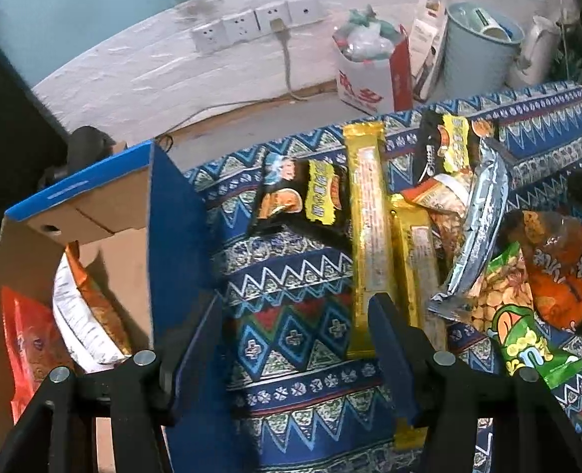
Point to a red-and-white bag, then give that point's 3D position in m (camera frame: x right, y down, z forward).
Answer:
(370,80), at (0.186, -0.361, 0.632)

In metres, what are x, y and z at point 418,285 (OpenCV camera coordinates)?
(0.100, 0.040, 0.226)

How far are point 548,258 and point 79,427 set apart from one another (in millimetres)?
300

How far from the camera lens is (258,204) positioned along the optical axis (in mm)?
252

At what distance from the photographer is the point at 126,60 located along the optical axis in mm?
628

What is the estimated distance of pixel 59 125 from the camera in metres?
0.705

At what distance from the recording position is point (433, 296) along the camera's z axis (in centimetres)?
21.7

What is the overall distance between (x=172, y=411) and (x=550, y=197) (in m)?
0.399

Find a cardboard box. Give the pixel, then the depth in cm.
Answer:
(43, 200), 23.6 cm

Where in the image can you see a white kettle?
[537,45]

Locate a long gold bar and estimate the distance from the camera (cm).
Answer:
(368, 230), 24.0 cm

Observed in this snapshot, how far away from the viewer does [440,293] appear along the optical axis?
0.211m

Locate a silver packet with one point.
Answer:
[480, 230]

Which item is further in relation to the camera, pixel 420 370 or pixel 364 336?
pixel 364 336

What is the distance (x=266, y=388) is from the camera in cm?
22.2

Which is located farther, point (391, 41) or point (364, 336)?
point (391, 41)

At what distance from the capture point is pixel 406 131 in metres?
0.307

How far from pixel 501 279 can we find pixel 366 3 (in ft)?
2.579

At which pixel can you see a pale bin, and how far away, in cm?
(475, 55), 59.8 cm

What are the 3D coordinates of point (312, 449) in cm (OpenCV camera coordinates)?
(1.6, 16.2, 19.3)

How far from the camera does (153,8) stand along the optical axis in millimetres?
531

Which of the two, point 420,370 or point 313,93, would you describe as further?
point 313,93

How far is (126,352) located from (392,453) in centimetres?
23.5
